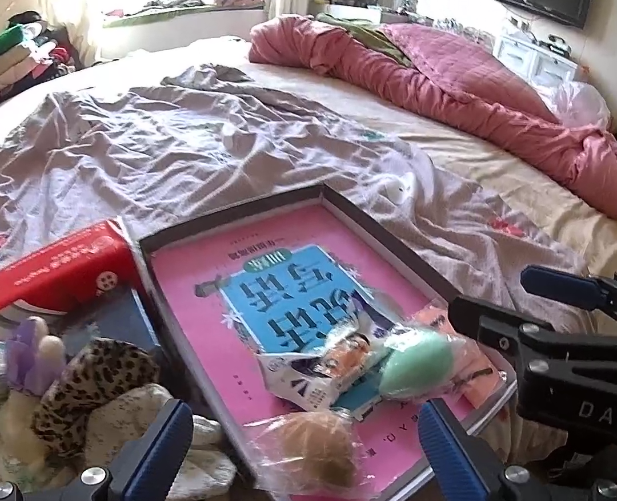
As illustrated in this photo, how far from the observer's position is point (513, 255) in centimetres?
39.5

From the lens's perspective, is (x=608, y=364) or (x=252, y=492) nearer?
(x=608, y=364)

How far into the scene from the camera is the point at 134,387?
17.5cm

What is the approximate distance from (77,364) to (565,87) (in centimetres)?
125.1

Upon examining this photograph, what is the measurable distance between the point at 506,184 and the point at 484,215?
0.17m

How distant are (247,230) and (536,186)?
578 mm

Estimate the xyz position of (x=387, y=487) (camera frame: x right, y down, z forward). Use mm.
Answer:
(53, 152, 186)

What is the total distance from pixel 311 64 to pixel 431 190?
2.538ft

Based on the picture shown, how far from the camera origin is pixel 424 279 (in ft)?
1.07

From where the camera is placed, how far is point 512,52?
5.349ft

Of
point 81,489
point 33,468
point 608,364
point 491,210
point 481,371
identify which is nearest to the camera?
point 81,489

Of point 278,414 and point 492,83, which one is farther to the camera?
point 492,83

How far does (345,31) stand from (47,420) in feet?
3.95

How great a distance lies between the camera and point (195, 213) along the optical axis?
382 mm

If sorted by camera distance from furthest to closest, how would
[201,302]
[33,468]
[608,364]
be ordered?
[201,302] → [33,468] → [608,364]

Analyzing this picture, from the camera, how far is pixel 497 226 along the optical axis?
455 mm

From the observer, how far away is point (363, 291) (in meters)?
0.33

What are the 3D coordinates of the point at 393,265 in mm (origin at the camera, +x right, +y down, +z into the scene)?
(88, 14, 356)

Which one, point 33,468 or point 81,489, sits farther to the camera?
point 33,468

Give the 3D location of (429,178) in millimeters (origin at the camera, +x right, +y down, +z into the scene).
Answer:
(175, -109, 487)

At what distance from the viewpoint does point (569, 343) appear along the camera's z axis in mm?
97

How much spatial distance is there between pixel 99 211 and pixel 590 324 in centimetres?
67.1

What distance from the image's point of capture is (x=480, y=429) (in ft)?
0.64
